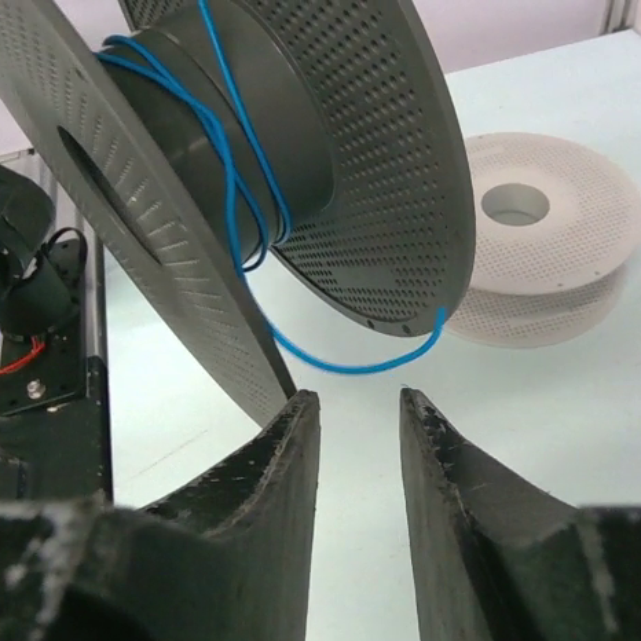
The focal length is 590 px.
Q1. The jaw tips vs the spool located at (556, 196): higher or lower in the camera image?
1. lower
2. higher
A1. 1. lower

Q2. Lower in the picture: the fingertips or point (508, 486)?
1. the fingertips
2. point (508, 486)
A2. 2. point (508, 486)

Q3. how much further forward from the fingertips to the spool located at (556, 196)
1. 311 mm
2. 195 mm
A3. 1. 311 mm

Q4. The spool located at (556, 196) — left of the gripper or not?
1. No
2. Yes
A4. 1. No

